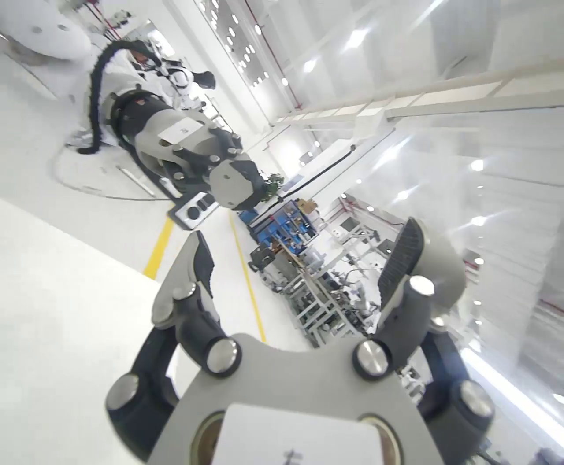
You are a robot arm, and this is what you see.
What's the camera's distance to the small white label at x=180, y=130 in meters? Answer in JSON.
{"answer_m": 0.20}
Roughly how much farther back than the surface at x=488, y=43 is the surface at x=268, y=144 in meters? Answer in JSON.
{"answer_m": 5.20}
So how far away from us is the surface at x=234, y=285 in this picture in meters? Answer in JSON.
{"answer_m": 2.64}
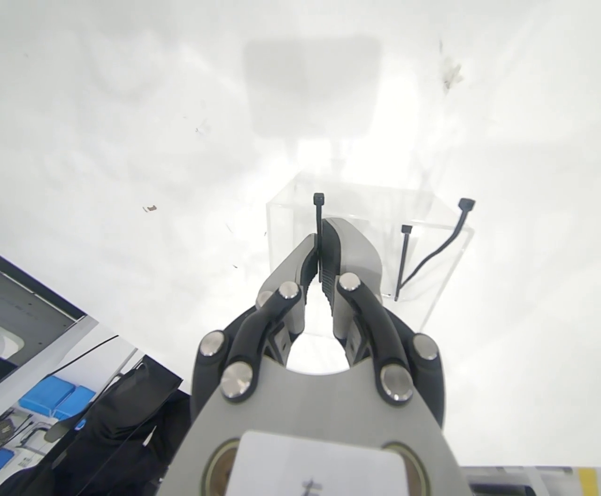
What's the camera's distance to the white table at x=118, y=117 in meters? Answer in JSON.
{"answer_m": 0.13}
Roughly how much farther back than the surface at x=409, y=37 is the surface at x=551, y=435 in meters? Answer in JSON.
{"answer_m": 0.14}
So how far away from us is the surface at x=350, y=174 in this picture in meters? Answer in JSON.
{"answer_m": 0.13}
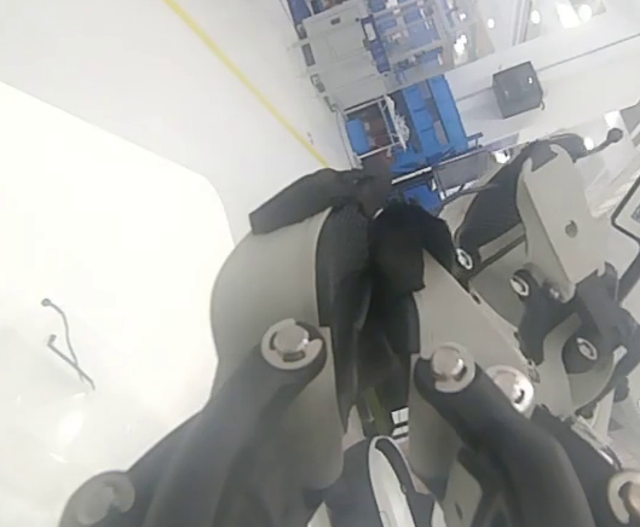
What's the camera's distance to the small bent scrap at x=63, y=348 in meters? Answer in JSON.
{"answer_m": 0.44}
Roughly how much farther back than the surface at x=19, y=149 is the surface at x=340, y=79 in meters? Answer in JSON.
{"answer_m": 5.64}
So how far away from us is the surface at x=10, y=27 in this picture in meters? Answer in JSON.
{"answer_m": 1.54}
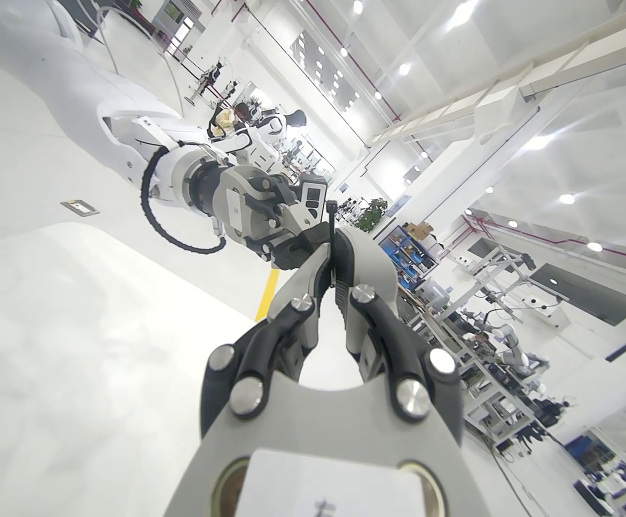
What's the camera's distance to the surface at x=482, y=348 in meters? Answer in JSON.
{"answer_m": 3.54}
Roughly how much farther back than the surface at x=133, y=380 is the surface at x=415, y=87 in meters? Answer in JSON.
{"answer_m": 8.47}
So how far away from us is the surface at x=358, y=145 in this picture in meters? Answer in JSON.
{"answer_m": 10.37}
